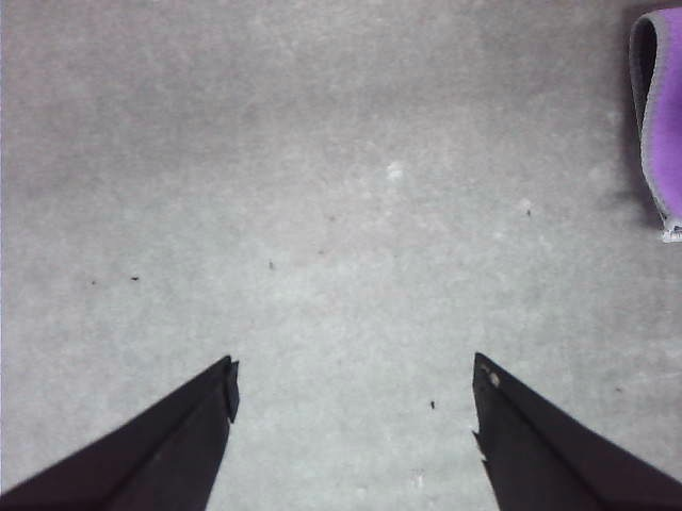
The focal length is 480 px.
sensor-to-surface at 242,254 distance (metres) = 0.269
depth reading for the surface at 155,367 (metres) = 0.273
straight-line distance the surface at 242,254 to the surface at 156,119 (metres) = 0.084
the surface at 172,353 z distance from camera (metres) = 0.273
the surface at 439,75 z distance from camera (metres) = 0.265
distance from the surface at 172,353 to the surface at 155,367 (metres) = 0.012
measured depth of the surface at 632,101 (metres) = 0.274
